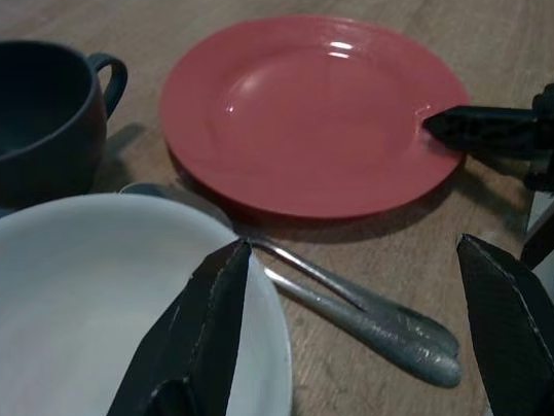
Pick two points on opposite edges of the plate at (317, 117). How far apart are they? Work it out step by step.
Actual size ≈ 17.7 cm
Opposite edges: (160, 99), (422, 129)
Apparent size = √((422 − 160)² + (129 − 99)²) = 264 px
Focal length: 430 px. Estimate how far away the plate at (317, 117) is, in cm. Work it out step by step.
Depth = focal length × actual size / apparent size = 430 × 17.7 / 264 = 28.8 cm
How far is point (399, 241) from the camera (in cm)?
24.0
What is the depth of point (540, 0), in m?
0.441
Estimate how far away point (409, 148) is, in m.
0.281
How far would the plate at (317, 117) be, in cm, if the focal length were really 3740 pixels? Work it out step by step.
Depth = focal length × actual size / apparent size = 3740 × 17.7 / 264 = 250.8 cm
